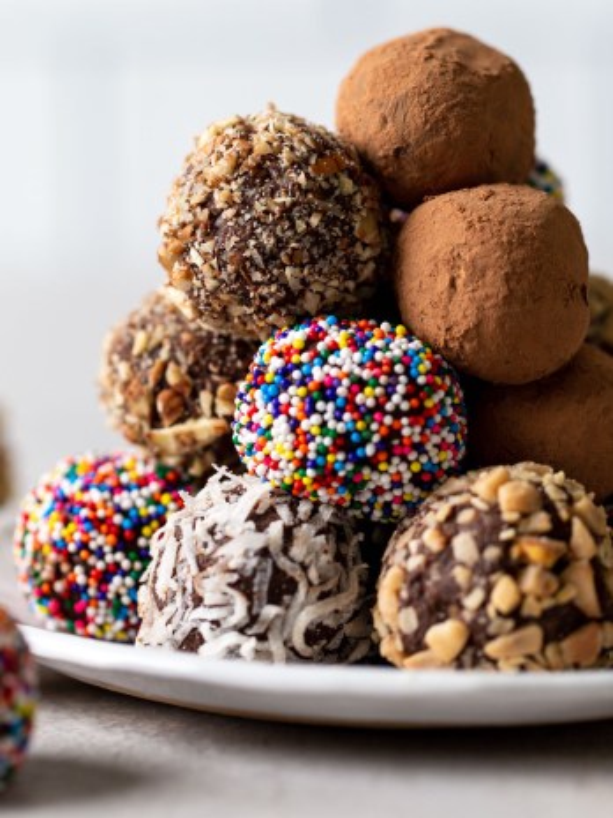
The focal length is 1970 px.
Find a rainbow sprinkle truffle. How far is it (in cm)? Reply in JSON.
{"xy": [351, 416], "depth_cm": 26.2}
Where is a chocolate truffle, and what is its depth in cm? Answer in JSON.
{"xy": [272, 226], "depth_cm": 27.0}
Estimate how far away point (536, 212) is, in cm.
26.9
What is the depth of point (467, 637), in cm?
24.9
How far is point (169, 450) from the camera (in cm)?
29.8
